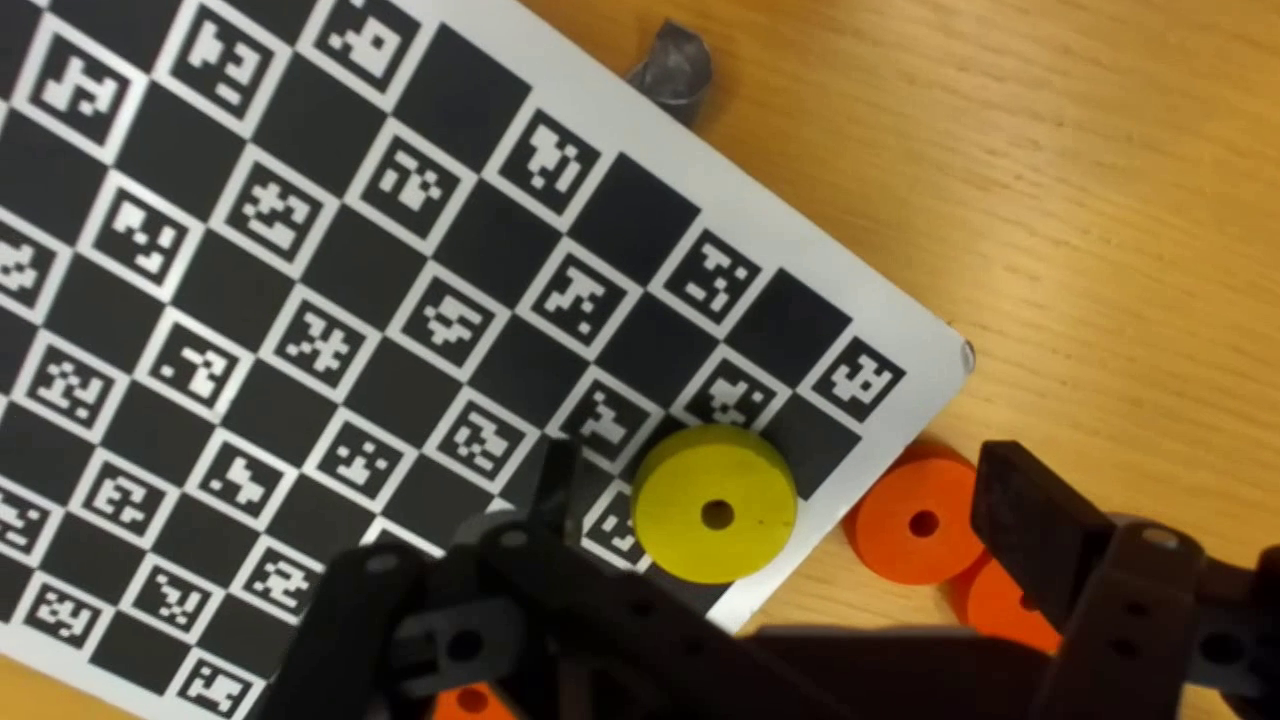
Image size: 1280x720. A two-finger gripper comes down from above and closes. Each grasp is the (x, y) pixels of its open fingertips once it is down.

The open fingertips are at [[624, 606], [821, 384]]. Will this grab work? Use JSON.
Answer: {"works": true}

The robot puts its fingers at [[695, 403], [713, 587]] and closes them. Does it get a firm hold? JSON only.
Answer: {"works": true}

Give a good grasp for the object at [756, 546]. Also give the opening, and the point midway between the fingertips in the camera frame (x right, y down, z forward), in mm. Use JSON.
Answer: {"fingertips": [[587, 519], [841, 477]], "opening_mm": 59, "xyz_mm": [16, 31, 168]}

